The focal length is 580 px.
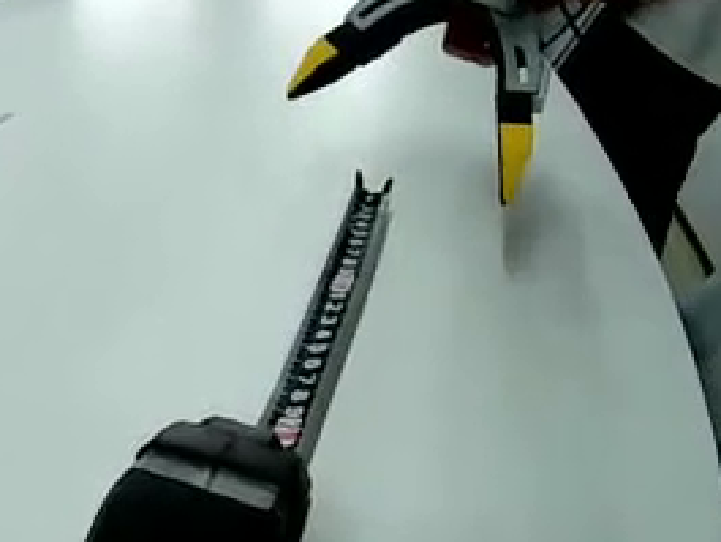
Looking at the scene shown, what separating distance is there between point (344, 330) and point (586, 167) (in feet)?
1.26

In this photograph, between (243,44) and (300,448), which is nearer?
(300,448)

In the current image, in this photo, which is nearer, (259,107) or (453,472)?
(453,472)

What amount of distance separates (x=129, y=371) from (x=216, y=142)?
9.64 inches

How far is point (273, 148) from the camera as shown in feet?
1.44

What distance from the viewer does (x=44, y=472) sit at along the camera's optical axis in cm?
18.6

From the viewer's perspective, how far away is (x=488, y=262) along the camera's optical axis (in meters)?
0.36

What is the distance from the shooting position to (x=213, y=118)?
47.3cm

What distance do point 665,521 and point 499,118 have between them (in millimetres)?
236

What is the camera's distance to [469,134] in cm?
54.2

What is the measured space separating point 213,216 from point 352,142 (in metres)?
0.17

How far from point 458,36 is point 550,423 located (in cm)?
26.7

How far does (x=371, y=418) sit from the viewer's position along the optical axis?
0.798ft

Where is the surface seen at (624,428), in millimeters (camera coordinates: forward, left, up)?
(270, -141, -73)

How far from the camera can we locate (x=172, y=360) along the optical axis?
24.7 cm

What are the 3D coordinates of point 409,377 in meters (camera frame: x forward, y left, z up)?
(0.267, -0.024, -0.049)

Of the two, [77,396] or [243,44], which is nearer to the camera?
[77,396]

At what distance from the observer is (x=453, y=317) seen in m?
0.31

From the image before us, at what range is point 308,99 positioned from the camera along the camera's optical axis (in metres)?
0.54

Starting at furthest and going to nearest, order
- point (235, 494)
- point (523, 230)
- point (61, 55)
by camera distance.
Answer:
point (61, 55)
point (523, 230)
point (235, 494)

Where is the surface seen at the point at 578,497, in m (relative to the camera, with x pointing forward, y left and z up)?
(0.231, -0.102, -0.093)

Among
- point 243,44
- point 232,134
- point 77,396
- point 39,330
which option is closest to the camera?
point 77,396

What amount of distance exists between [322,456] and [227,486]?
0.11 meters
